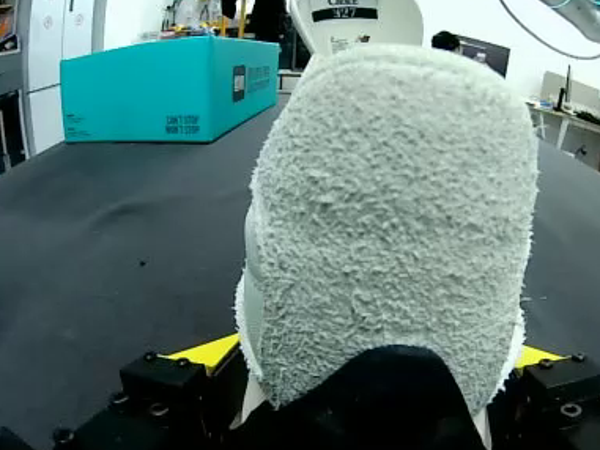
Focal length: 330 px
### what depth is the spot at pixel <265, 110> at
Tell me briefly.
Depth: 0.634 m.

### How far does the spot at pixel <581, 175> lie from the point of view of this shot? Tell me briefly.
The spot at pixel <581, 175> sits about 0.399 m away.

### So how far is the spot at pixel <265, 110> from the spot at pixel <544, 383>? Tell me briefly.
Roughly 0.649 m.

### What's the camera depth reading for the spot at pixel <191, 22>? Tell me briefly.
Around 2.859 m.

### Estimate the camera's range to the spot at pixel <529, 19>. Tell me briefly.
I'd say 2.215 m.

